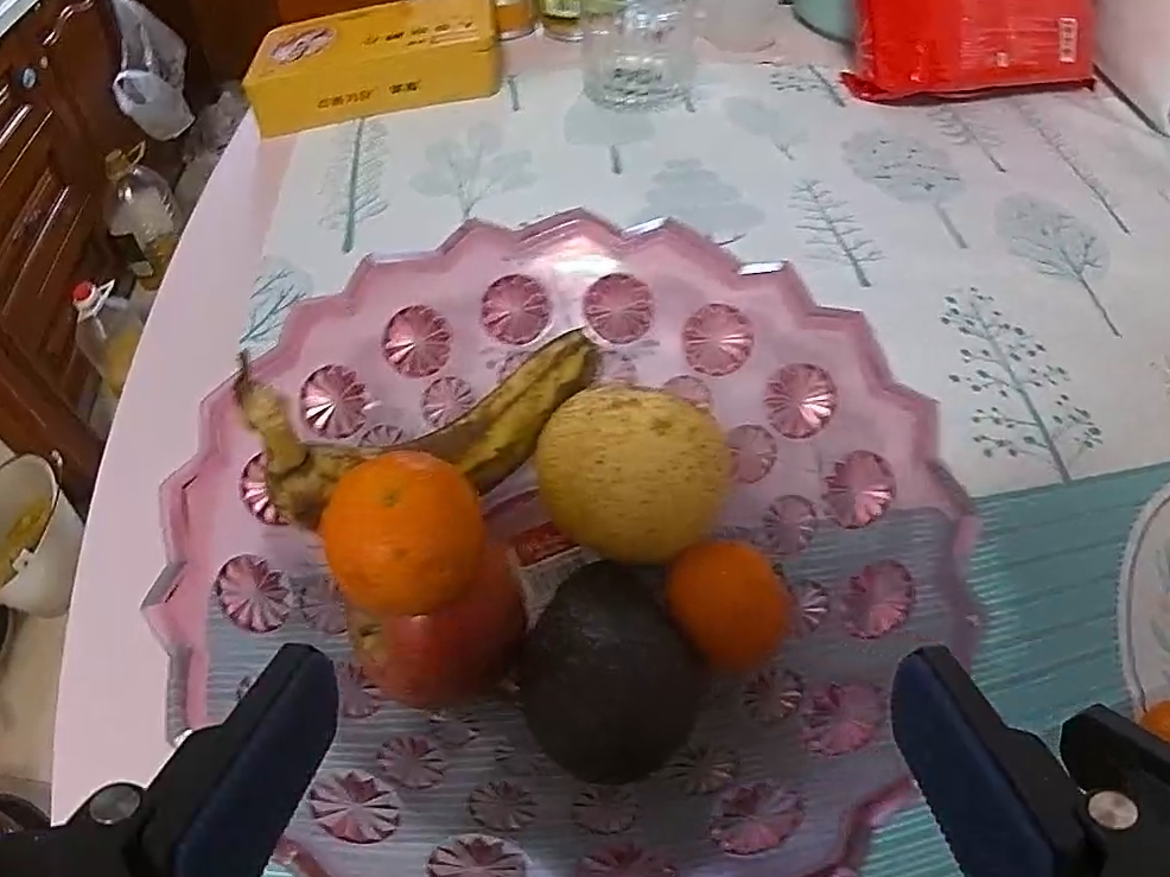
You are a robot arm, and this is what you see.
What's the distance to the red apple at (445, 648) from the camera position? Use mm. 210 mm
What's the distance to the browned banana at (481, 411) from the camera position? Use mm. 274 mm
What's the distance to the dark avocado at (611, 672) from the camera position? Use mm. 206 mm
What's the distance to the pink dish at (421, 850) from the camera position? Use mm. 191 mm
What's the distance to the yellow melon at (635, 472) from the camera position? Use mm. 229 mm
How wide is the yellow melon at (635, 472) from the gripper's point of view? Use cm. 6.5 cm
